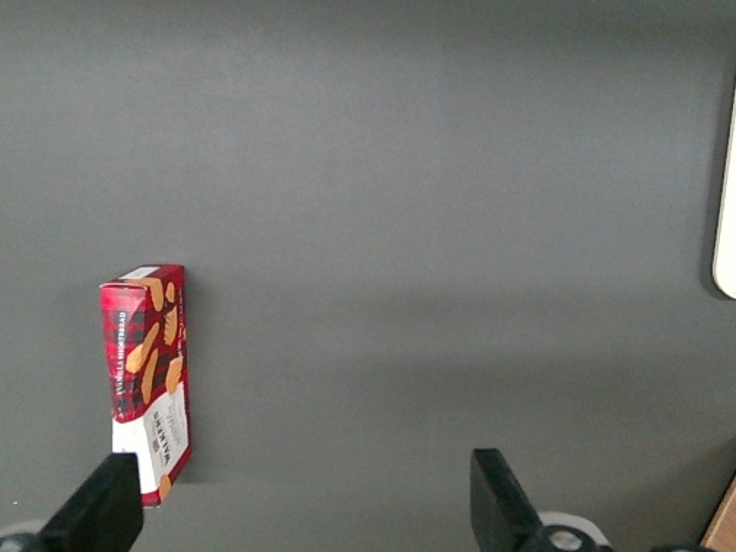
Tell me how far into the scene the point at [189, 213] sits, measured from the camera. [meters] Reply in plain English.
Roughly 0.53 meters from the viewpoint.
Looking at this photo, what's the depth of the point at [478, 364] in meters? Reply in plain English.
About 0.58 meters.
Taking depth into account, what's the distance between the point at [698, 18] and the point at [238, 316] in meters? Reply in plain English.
My estimate is 0.52 meters.
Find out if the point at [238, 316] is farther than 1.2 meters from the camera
No
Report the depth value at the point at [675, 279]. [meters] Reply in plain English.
Maybe 0.58 meters.
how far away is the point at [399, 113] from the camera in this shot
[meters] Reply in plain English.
Its depth is about 0.53 meters.
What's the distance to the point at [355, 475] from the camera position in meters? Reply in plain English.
0.59 meters.
